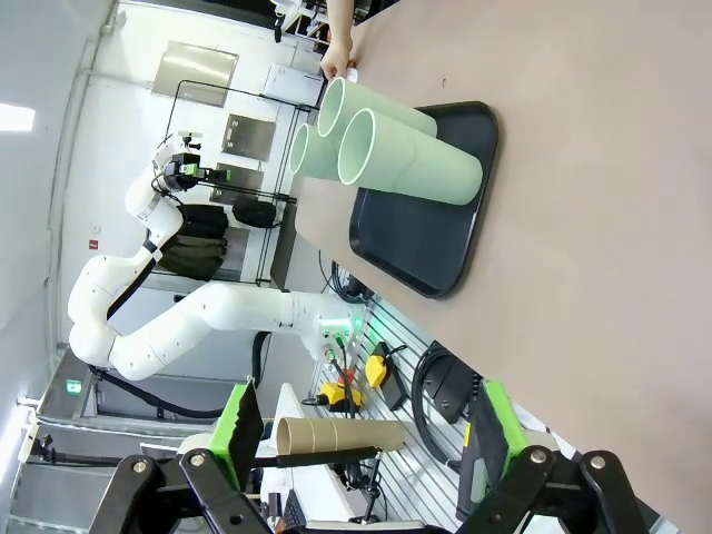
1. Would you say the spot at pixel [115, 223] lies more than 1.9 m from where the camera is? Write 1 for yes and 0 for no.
1
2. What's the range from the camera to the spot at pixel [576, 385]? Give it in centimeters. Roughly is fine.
32 cm
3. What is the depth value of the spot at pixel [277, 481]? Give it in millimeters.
1242 mm
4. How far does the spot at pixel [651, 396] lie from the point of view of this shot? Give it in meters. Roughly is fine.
0.25 m
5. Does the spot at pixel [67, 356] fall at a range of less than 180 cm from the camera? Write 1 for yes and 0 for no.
0
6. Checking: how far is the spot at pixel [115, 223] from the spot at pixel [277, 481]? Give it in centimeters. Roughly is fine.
376 cm
